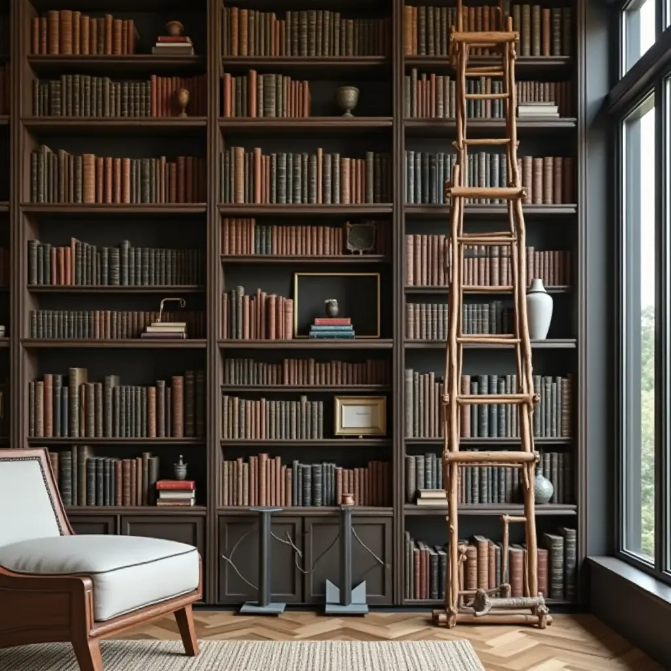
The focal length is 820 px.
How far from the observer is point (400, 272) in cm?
425

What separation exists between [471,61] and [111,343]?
2395 mm

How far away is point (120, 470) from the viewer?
428 cm

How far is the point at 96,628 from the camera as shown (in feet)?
9.56

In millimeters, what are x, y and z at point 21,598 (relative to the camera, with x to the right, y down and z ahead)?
(-1133, 951, 2957)

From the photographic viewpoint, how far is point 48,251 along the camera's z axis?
14.2 feet

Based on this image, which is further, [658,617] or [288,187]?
[288,187]

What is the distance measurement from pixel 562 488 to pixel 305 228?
1.93m

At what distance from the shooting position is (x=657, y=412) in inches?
143

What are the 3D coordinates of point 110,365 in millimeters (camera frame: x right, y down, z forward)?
(-1254, 166, 4559)

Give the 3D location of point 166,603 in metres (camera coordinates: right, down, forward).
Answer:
(-0.66, 1.05, 3.21)

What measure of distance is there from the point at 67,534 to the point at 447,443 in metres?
1.78

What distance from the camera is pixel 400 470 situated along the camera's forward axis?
421 cm

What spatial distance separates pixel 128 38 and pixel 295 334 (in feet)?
5.93

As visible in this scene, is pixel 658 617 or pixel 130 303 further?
pixel 130 303

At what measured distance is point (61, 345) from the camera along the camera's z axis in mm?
4250

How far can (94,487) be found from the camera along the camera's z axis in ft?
14.0

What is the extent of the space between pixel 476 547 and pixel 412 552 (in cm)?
33

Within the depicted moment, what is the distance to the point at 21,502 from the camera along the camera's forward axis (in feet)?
11.4

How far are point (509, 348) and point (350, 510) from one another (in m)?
1.25
